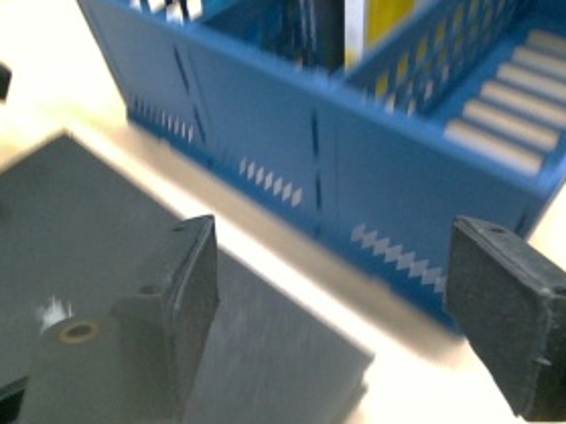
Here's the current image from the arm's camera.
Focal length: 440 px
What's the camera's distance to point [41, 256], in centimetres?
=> The camera is 19.7 centimetres from point [41, 256].
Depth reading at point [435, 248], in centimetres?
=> Somewhere near 17.5 centimetres.
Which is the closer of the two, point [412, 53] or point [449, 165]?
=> The nearer one is point [449, 165].
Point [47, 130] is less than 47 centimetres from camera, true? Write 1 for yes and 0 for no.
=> 1
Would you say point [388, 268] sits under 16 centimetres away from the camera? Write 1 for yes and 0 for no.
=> 0
